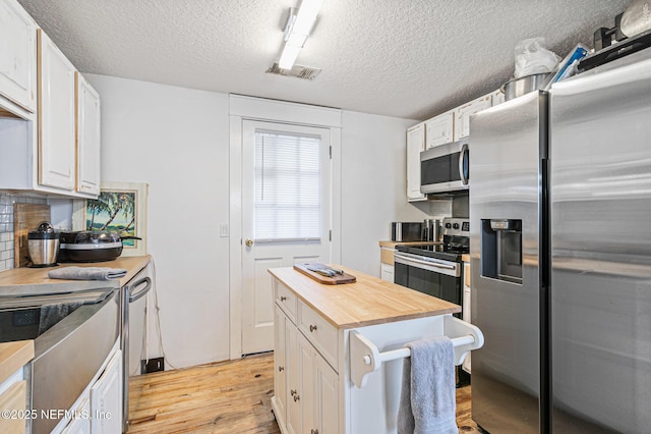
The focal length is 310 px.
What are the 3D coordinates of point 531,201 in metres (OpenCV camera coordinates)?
(1.01, -0.08, 1.53)

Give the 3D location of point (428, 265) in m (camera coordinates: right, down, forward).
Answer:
(0.84, 0.39, 2.54)

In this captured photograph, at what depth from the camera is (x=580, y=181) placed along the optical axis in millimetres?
1353

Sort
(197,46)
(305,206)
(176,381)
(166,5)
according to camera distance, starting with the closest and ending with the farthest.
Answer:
(166,5), (197,46), (176,381), (305,206)

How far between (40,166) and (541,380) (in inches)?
103

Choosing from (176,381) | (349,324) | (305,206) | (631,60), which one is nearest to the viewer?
(349,324)

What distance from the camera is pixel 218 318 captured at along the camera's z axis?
2725 millimetres

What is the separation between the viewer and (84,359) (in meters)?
1.00

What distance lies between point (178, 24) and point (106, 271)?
4.59 feet

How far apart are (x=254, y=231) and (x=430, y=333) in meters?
2.02

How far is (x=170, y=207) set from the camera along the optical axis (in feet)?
8.50

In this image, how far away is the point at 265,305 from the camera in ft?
9.50

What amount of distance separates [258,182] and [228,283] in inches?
37.2

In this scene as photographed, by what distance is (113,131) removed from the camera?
2.44 m

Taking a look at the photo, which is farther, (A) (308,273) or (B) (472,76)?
(B) (472,76)

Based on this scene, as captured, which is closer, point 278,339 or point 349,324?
point 349,324

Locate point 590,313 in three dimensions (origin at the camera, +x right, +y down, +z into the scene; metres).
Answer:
(1.13, 0.41, 1.33)

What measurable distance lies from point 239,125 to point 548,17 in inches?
90.0

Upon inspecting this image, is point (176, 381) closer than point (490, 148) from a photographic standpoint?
No

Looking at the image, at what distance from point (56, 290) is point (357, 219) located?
242 cm

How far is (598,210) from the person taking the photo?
1.29 meters

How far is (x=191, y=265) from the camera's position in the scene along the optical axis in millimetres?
2646

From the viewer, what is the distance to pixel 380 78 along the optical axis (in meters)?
2.46
